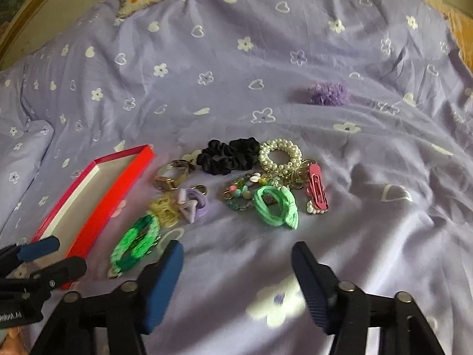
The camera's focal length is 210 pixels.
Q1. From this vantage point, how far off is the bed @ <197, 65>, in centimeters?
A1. 50.7 centimeters.

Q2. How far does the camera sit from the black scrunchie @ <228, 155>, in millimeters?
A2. 281 millimeters.

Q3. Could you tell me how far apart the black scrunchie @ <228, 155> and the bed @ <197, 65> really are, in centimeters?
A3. 38.1 centimeters.

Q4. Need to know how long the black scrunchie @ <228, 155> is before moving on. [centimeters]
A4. 8.5 centimeters.

